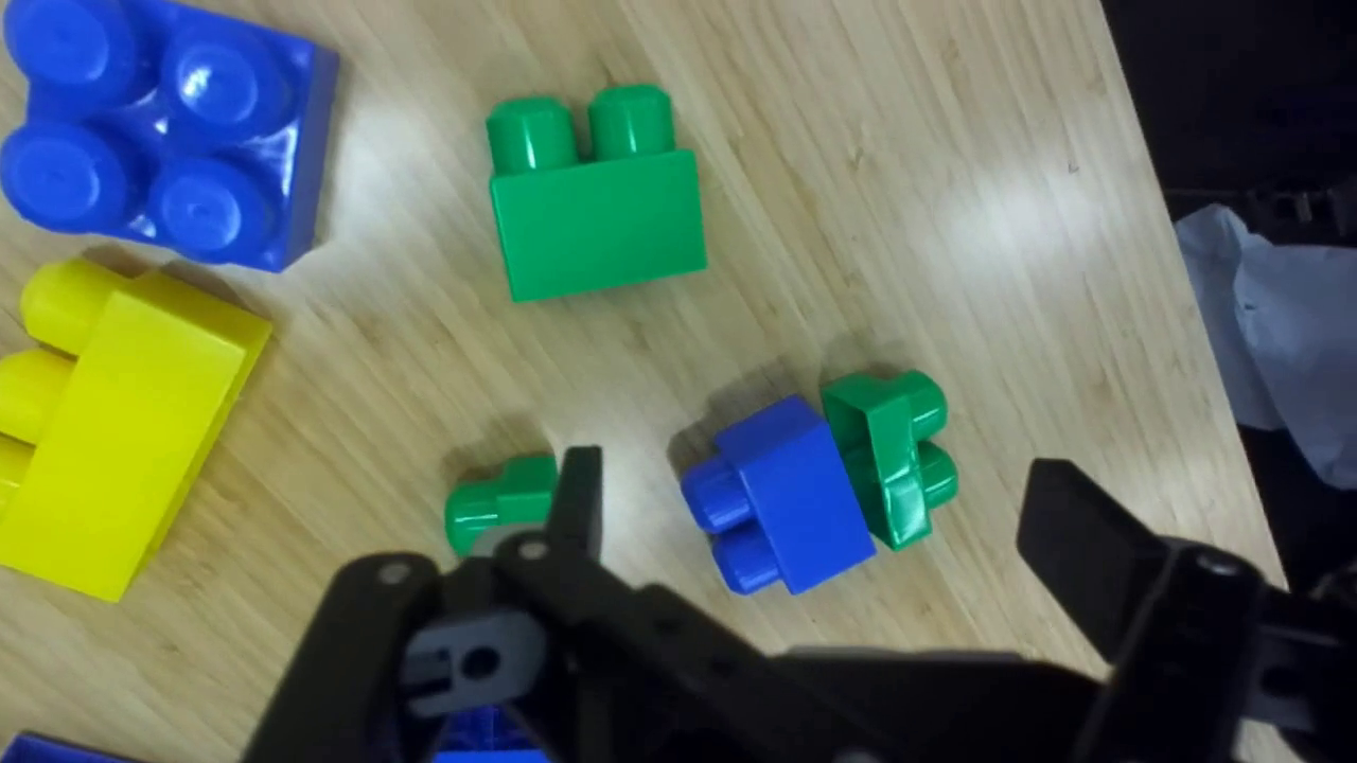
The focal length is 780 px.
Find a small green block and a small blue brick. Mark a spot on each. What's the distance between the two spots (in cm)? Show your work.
Small green block: at (496, 501), depth: about 25.8 cm
Small blue brick: at (770, 496), depth: about 27.4 cm
Difference in the image plane: about 9.3 cm
Depth difference = 27.4 - 25.8 = 1.6 cm
Distance = sqrt(difference in the image plane^2 + depth difference^2) = sqrt(9.3^2 + 1.6^2) = 9.4 cm
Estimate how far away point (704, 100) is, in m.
0.260
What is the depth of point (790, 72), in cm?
26.4
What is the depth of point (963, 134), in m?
0.284
